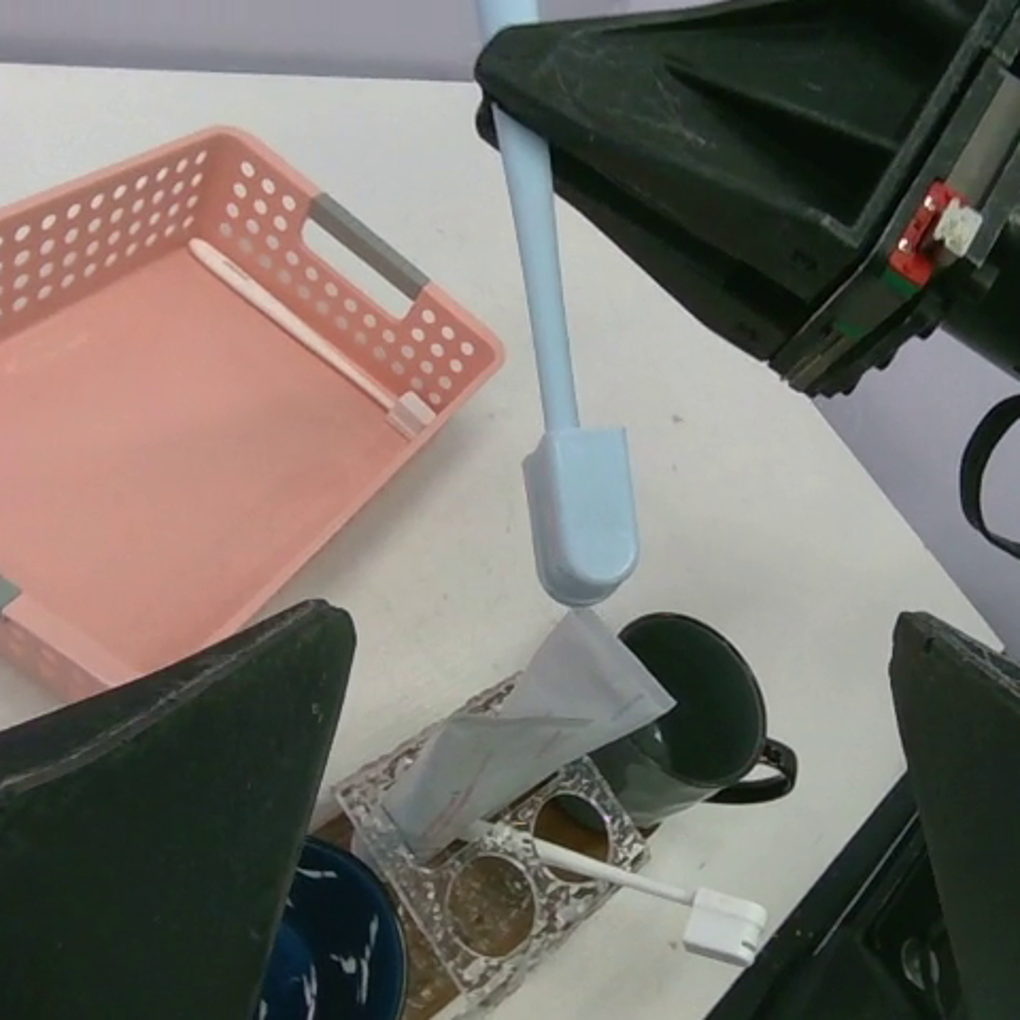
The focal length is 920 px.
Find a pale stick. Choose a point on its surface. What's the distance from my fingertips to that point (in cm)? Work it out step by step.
Where the fingertips would meet: at (615, 626), depth ≈ 14.9 cm
Pale stick: at (262, 296), depth ≈ 57.1 cm
Forward = object depth - fingertip depth = 57.1 - 14.9 = 42.2 cm
Right of the fingertips ≈ -23.5 cm
Down from the fingertips ≈ -15.7 cm
Distance = sqrt(forward^2 + right^2 + down^2) = sqrt(42.2^2 + (-23.5)^2 + (-15.7)^2) = 50.8 cm
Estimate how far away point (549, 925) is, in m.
0.35
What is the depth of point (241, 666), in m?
0.11
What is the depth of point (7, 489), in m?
0.43
